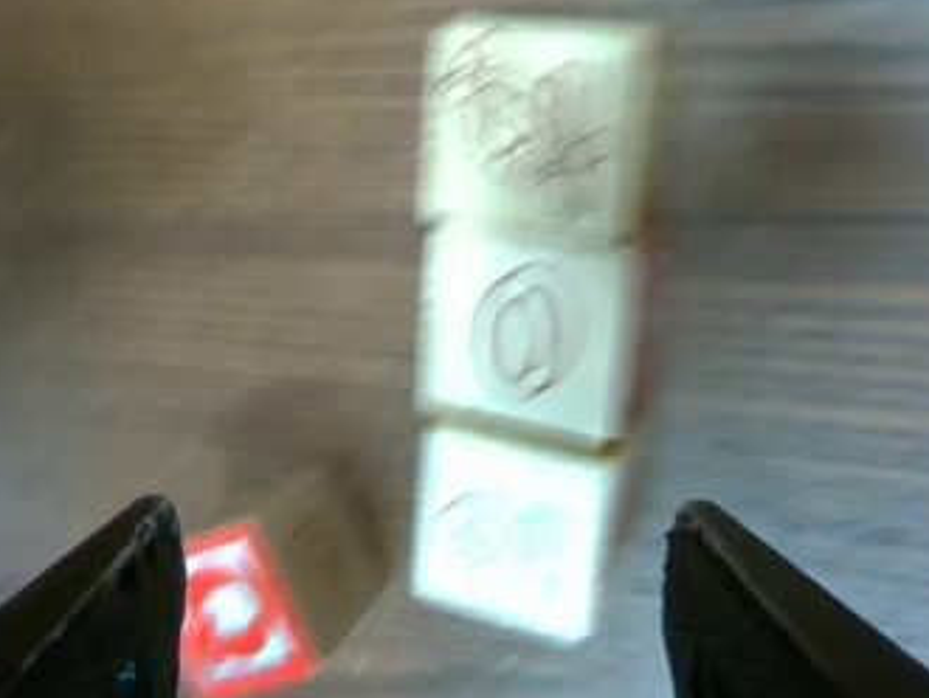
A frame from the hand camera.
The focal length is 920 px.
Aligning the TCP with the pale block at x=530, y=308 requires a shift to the right.
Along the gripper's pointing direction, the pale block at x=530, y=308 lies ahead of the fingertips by 0.045 m.
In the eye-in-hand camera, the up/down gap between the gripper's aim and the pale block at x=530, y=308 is 0.003 m up.
